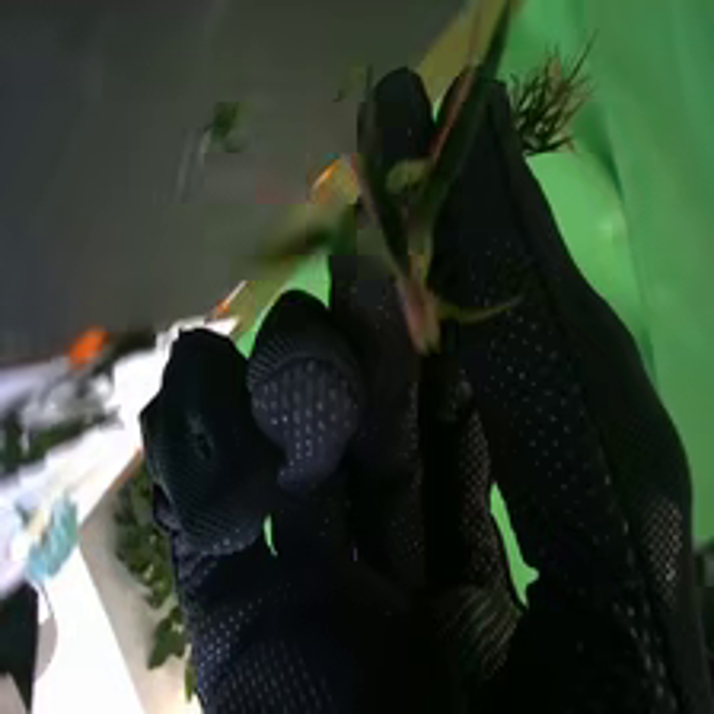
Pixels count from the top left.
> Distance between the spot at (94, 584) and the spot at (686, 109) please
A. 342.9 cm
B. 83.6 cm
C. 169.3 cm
A.
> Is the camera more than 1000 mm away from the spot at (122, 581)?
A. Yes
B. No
A.
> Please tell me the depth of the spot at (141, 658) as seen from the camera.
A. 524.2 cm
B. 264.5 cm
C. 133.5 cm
B.
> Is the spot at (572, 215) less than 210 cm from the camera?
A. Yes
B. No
A.
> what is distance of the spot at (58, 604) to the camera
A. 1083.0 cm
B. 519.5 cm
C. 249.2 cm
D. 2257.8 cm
C.
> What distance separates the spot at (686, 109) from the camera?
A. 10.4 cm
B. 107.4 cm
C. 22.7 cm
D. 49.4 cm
B.
